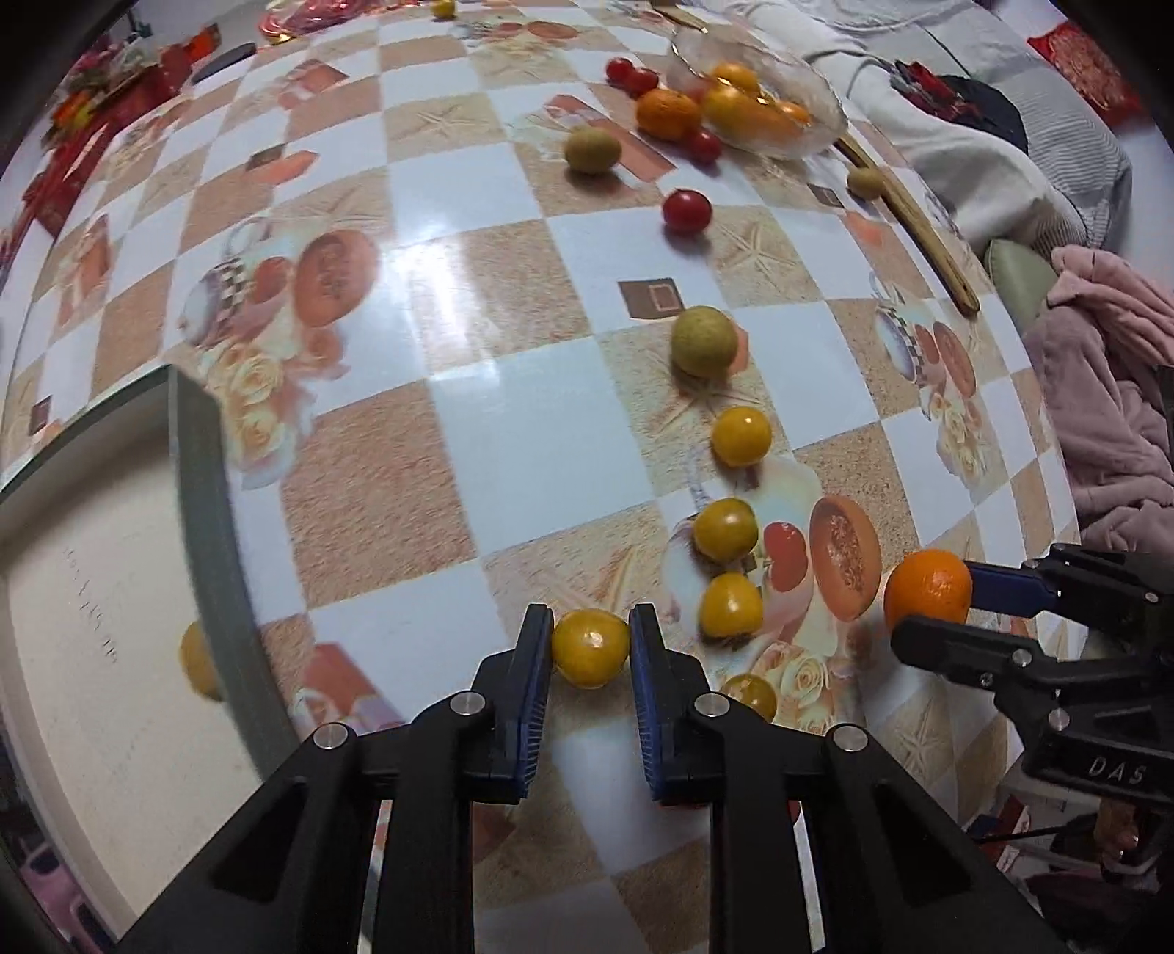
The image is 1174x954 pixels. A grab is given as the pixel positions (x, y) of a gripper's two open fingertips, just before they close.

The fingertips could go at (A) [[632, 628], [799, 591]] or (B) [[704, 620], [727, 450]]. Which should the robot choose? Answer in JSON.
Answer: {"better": "A", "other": "finger_hits_object"}

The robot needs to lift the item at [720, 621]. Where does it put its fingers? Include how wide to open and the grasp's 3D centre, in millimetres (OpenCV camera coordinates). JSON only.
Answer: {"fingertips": [[664, 575], [770, 562]], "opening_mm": 43, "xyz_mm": [46, 24, 154]}

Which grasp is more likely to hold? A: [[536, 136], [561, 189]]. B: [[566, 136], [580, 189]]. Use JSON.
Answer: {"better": "B", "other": "slips"}

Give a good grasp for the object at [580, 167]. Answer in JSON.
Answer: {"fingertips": [[546, 190], [632, 144]]}

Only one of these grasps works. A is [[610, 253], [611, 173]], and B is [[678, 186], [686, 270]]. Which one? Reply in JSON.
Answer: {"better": "B", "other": "misses"}

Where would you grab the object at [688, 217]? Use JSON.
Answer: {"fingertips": [[637, 203], [723, 245]]}

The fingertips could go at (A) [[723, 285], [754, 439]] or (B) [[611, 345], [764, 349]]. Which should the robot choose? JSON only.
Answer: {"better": "B", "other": "slips"}

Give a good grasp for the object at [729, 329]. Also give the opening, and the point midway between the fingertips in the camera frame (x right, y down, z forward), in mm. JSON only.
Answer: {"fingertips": [[613, 342], [765, 354]], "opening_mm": 66, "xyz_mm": [40, -60, 167]}

